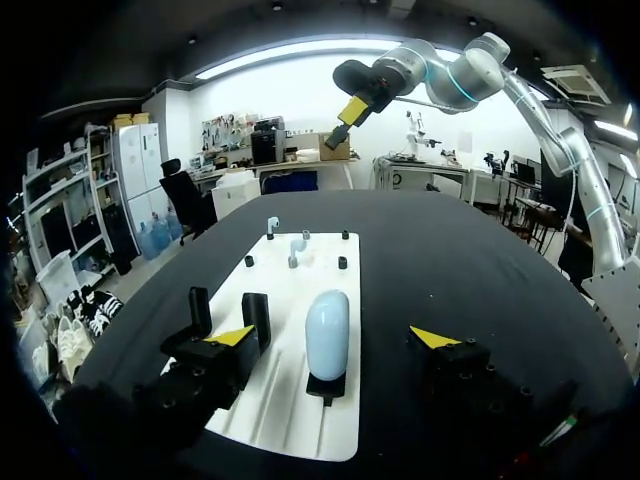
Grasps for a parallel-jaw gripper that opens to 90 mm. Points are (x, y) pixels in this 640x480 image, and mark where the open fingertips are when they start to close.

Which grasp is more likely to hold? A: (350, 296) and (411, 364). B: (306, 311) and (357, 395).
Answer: B

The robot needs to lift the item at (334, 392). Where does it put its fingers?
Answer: [[291, 349], [366, 351]]

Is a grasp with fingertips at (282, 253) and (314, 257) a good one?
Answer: Yes

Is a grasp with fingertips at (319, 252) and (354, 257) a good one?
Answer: No

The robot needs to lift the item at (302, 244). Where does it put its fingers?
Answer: [[287, 253], [310, 256]]

